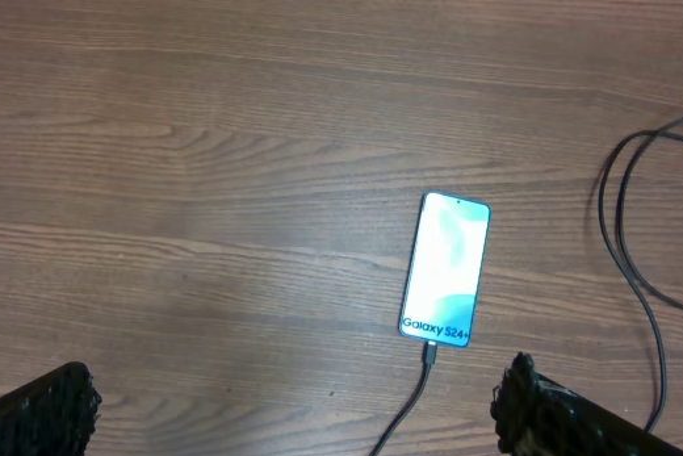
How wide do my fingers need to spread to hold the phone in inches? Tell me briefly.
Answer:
2.9 inches or so.
